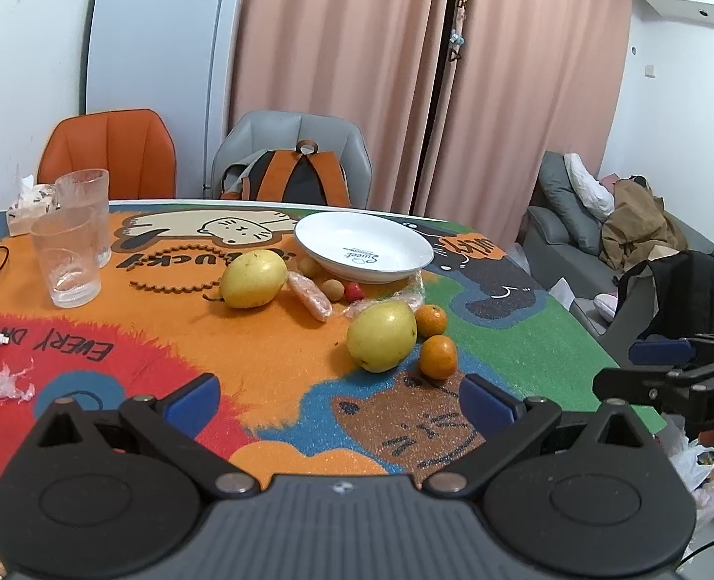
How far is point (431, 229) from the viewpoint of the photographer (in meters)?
0.741

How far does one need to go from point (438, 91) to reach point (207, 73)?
1162 mm

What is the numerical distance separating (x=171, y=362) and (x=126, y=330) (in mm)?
73

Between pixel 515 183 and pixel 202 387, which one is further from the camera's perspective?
pixel 515 183

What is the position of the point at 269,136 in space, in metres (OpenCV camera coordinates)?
(-0.262, -0.468, 1.014)

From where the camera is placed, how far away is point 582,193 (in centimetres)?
191.1

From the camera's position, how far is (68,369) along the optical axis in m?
0.255

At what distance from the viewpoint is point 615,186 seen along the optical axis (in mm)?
1921

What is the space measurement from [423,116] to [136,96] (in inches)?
51.64

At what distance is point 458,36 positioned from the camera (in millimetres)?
1442

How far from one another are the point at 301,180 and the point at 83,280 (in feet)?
2.297

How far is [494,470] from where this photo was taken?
6.4cm

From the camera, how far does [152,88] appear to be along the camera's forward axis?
95.4 cm

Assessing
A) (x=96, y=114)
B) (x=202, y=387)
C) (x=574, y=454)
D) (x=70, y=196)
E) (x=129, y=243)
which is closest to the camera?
(x=574, y=454)

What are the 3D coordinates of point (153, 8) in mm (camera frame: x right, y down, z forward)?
(-667, -950, 792)

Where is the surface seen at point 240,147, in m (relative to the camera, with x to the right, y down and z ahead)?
(-0.340, -0.422, 0.975)

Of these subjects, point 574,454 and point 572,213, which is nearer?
point 574,454

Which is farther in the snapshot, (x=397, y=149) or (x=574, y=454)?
(x=397, y=149)

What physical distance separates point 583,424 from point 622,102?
2992mm

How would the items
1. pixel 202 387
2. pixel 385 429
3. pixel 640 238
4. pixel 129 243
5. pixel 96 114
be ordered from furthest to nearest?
pixel 640 238 → pixel 96 114 → pixel 129 243 → pixel 385 429 → pixel 202 387

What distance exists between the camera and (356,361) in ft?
1.096

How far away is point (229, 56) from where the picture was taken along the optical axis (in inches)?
38.93

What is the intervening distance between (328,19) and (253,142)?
0.904m
